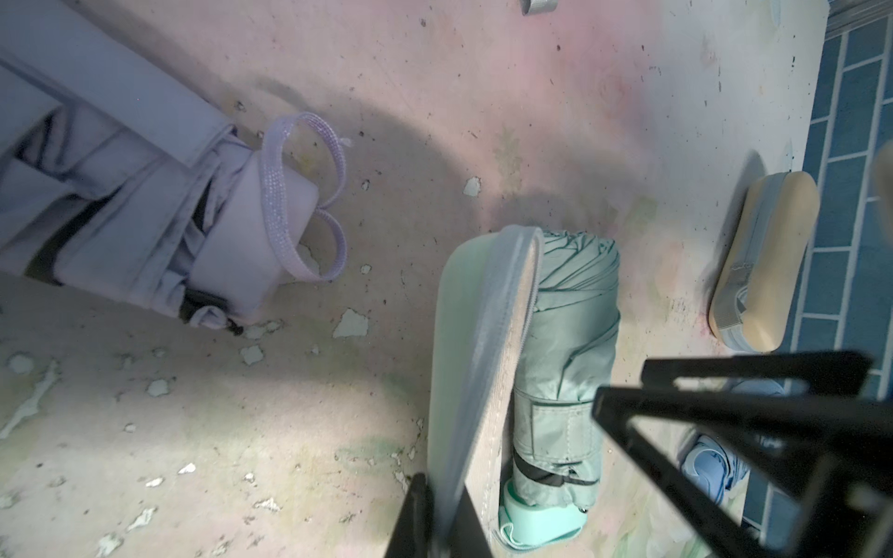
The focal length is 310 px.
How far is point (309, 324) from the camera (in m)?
0.135
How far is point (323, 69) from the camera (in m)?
0.128
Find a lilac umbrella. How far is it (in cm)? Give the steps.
Pixel: (144, 217)
Endpoints: (124, 302), (185, 86)
Size in the image = √((185 - 124)² + (302 - 86)²) = 224 px
True size ≈ 6.1 cm
Distance = focal length × true size / size in the image = 310 × 6.1 / 224 = 8.4 cm
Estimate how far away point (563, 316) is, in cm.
13.9
